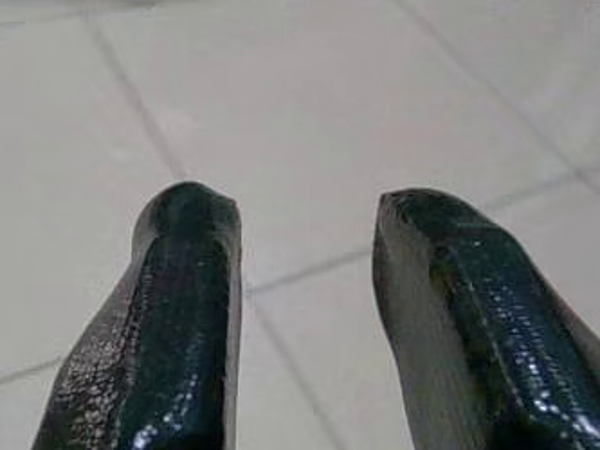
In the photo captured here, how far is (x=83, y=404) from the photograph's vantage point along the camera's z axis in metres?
0.06

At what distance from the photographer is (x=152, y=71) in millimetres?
932

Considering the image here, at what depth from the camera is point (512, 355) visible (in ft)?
0.21

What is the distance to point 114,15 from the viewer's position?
987 millimetres

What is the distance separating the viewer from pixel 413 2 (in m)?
1.17

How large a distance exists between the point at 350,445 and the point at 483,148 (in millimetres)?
453

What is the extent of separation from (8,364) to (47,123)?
31.0 cm

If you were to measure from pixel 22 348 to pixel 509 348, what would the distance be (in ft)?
2.21

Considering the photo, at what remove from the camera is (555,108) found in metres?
1.05

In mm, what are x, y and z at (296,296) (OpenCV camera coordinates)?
(-5, 73, 771)

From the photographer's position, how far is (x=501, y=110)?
102.4 cm

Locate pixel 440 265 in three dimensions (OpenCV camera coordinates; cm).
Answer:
(1.4, 0.4, 7.4)

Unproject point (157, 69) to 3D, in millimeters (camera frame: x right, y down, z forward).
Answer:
(-186, -203, 937)

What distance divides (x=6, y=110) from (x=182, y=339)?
863mm

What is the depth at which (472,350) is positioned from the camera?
66mm

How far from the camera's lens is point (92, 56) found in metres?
0.93
